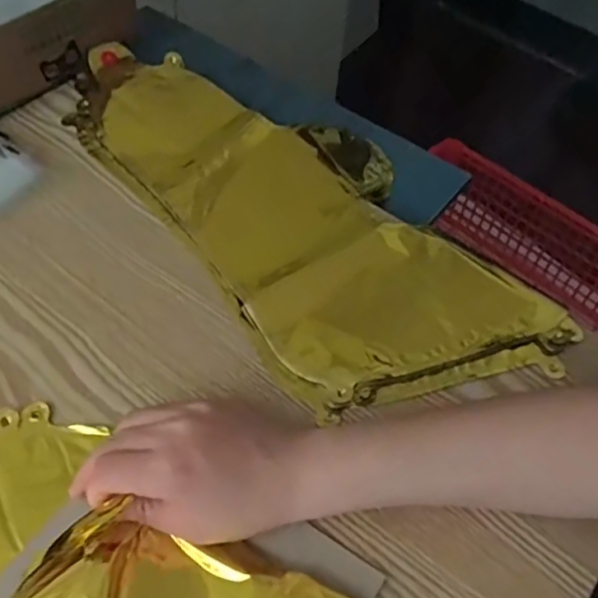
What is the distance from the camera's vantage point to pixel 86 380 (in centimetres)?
39.1

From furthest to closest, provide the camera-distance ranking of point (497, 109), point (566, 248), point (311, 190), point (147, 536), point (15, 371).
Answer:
point (497, 109)
point (566, 248)
point (311, 190)
point (15, 371)
point (147, 536)

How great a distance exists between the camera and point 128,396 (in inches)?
15.19

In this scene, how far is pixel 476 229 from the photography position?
1.023 metres

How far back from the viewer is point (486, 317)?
42.4 cm

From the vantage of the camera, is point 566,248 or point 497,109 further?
point 497,109

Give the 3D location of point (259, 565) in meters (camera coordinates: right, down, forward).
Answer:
(-0.020, 0.139, 0.326)

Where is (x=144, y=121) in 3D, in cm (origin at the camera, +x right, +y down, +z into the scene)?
(-13.2, -15.2, 53.4)

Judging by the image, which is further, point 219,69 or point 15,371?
point 219,69

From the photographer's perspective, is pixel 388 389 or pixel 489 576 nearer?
pixel 489 576

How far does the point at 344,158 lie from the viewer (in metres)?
0.542

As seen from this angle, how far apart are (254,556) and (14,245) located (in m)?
0.280

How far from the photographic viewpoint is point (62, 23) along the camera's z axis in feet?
1.742

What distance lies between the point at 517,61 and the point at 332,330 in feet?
4.395

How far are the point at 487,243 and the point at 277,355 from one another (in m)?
0.704

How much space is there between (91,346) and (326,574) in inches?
8.04

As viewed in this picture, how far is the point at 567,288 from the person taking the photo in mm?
960

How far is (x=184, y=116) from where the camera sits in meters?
0.535

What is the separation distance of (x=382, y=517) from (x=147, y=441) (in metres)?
0.138

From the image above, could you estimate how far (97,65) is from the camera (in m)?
0.565

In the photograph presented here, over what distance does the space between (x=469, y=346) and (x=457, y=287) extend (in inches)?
1.76

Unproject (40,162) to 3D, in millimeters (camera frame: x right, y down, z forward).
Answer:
(-206, -109, 498)

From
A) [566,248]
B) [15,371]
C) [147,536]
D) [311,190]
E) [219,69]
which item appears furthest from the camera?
[566,248]
